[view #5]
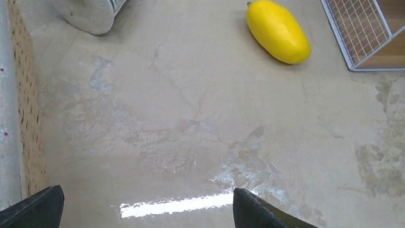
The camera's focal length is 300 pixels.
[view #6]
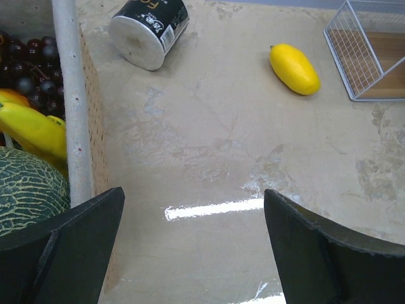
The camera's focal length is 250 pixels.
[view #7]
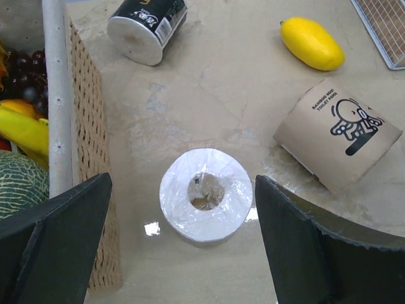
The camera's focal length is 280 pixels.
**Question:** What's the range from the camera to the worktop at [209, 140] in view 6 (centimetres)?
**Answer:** 42.4

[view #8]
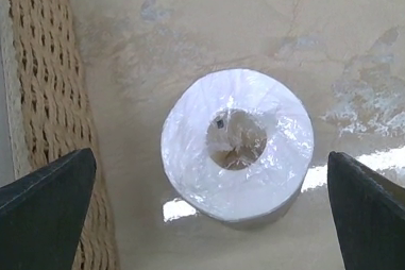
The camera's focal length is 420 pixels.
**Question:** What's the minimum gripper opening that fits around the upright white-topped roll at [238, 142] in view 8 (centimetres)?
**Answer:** 9.6

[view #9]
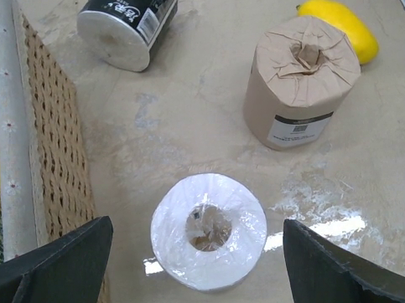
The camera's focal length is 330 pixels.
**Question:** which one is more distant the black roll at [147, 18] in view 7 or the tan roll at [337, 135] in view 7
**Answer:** black roll

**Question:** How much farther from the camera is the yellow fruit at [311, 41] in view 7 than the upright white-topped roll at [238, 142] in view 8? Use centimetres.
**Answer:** 17.9

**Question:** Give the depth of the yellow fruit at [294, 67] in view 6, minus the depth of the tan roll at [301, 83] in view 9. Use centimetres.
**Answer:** 14.2

